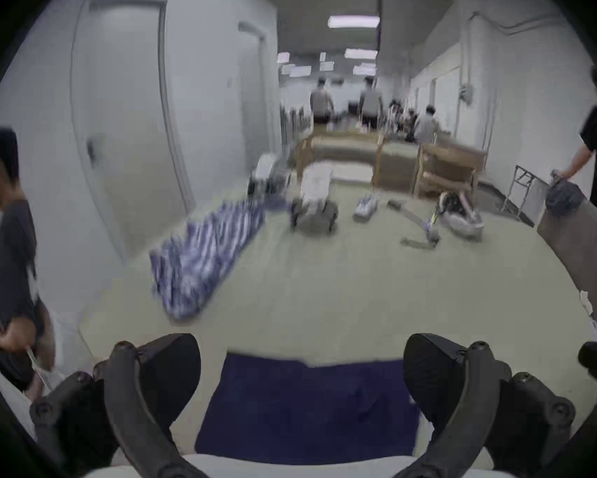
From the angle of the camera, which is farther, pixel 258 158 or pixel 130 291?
pixel 258 158

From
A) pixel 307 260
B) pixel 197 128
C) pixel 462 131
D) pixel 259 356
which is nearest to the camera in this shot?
pixel 259 356

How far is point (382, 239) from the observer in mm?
623

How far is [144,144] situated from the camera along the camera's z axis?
122.0cm

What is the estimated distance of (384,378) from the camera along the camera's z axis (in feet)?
0.902

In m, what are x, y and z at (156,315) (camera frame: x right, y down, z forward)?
(-0.382, 0.201, 0.421)

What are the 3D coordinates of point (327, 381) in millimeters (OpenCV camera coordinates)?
(48, 245, 284)

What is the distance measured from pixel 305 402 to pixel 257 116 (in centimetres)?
332.9

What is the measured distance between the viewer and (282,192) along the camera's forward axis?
95.0cm

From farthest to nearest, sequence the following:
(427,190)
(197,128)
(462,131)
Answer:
(462,131) → (197,128) → (427,190)

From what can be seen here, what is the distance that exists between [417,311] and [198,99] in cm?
238.8

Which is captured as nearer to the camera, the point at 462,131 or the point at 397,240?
the point at 397,240

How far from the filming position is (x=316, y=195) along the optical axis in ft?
2.094

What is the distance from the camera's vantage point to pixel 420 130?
3379 mm

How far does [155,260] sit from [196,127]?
1.779 m

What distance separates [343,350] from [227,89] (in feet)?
9.050

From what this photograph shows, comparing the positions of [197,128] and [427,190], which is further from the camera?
[197,128]

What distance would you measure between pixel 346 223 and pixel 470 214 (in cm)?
49.5

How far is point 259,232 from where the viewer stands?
0.707 metres

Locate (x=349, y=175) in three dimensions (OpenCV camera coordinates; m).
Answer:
(0.355, -0.444, 1.313)

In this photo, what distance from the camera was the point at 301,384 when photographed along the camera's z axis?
28.1cm

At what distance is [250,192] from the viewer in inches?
37.42

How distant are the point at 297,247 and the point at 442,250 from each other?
48.8cm
